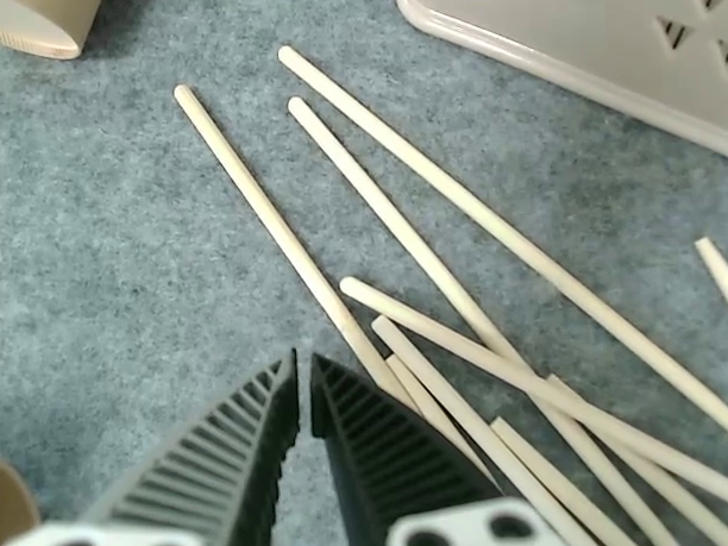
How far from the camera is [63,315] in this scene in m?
0.168

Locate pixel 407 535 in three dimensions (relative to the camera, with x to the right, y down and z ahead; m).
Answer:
(0.006, 0.035, 0.071)

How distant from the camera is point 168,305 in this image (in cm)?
16.7

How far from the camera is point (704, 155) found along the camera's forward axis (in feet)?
0.553

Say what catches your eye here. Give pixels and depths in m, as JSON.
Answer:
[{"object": "scattered wooden chopsticks", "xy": [453, 289], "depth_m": 0.162}, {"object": "grey carpet", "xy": [98, 289], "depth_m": 0.169}]

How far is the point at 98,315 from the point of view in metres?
0.167

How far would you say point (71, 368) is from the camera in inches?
6.49

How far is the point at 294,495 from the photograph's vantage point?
156 mm

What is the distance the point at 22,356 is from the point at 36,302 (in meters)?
0.017

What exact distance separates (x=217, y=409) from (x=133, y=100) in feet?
0.401

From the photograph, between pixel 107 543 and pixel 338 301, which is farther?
pixel 338 301

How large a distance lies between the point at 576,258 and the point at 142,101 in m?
0.149

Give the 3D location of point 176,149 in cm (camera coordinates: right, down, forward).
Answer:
(-6.1, -4.0, 17.6)

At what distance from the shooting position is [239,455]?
0.092 metres

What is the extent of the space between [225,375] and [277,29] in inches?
4.55

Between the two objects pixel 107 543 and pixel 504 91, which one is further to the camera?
pixel 504 91

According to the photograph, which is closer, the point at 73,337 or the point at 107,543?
the point at 107,543

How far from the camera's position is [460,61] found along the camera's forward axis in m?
0.177
